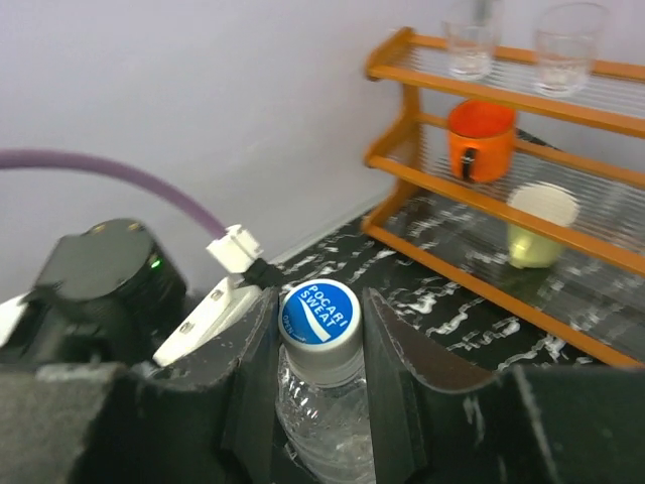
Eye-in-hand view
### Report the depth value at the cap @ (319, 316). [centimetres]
around 13.0 cm

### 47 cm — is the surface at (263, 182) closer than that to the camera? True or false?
false

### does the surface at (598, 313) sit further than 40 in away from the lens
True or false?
false

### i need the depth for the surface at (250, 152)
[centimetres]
around 66.1 cm

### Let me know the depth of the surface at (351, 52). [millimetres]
around 639 mm

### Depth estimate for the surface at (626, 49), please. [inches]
around 21.7 in

